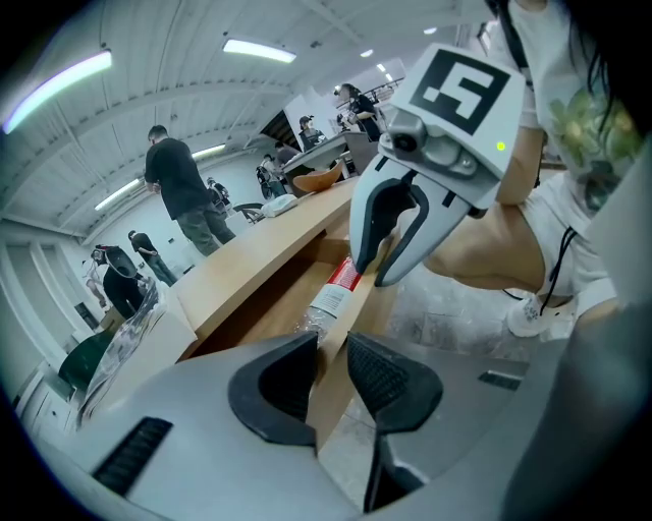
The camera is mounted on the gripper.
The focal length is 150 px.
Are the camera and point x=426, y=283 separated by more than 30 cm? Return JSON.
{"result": true}

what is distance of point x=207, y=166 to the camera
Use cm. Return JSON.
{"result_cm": 345.8}

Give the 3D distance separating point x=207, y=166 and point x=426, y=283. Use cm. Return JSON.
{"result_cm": 574.2}

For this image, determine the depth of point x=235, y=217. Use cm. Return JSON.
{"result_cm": 157.1}

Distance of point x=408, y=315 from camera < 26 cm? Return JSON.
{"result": false}

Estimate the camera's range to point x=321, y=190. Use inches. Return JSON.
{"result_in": 25.9}

